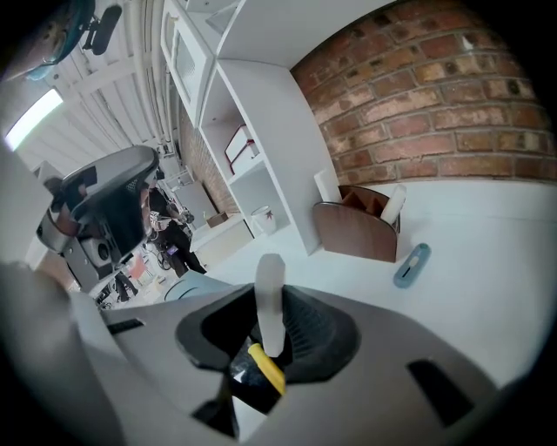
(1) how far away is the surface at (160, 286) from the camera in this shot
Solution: roughly 180.6 cm
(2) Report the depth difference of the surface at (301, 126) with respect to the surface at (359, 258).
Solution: roughly 4.9 cm
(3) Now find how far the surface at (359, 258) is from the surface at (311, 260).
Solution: roughly 10.8 cm
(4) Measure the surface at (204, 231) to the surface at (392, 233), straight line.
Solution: roughly 162.6 cm
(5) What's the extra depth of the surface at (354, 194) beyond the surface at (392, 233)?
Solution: roughly 10.1 cm
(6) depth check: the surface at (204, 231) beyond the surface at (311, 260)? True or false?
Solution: true
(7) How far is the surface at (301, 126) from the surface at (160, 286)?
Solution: roughly 292.0 cm
